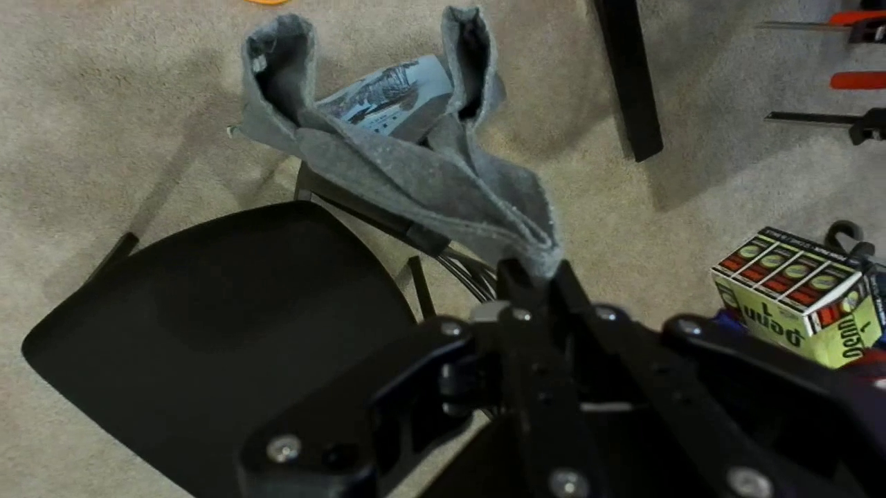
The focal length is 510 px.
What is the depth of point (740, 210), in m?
1.488
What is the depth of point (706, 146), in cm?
137.4
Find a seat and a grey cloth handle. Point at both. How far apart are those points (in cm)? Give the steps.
Seat: at (223, 322), depth ≈ 68.4 cm
Grey cloth handle: at (472, 196), depth ≈ 16.0 cm
Offset across the image ≈ 33.0 cm
Depth offset = 68.4 - 16.0 = 52.4 cm
Distance = sqrt(offset across the image^2 + depth offset^2) = sqrt(33.0^2 + 52.4^2) = 61.9 cm
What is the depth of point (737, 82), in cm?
133.1
